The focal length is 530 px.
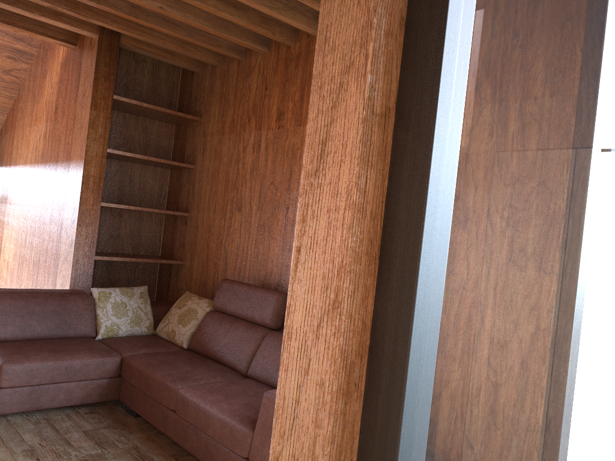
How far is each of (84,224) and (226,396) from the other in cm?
187

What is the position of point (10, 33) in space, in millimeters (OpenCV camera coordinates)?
(-2585, -1694, 4502)

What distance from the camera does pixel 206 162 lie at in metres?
4.07

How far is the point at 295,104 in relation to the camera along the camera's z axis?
11.0 ft

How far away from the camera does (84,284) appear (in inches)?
145

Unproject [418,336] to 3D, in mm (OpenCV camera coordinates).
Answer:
(119, 119, 617)

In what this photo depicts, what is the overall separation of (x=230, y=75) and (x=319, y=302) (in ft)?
11.7

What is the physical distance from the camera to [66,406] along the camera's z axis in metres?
2.84

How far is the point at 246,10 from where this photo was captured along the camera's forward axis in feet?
10.3

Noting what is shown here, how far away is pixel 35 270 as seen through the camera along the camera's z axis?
4.21m

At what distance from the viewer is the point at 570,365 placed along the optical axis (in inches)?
19.9

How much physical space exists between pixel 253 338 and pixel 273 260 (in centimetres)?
60

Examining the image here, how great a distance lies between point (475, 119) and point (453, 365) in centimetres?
28

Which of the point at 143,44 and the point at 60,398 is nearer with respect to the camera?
the point at 60,398

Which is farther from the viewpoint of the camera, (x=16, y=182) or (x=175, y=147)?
(x=16, y=182)

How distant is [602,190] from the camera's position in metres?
0.50

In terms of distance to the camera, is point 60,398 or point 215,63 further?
point 215,63

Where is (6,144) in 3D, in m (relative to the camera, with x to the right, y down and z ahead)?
(-3.05, -0.88, 5.26)

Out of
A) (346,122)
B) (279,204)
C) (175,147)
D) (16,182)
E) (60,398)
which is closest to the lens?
(346,122)

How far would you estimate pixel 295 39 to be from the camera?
11.1 feet

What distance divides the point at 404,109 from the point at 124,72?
4042 millimetres

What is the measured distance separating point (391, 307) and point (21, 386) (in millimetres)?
2680

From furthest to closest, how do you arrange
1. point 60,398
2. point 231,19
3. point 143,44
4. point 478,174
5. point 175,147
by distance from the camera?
point 175,147 > point 143,44 > point 231,19 > point 60,398 > point 478,174
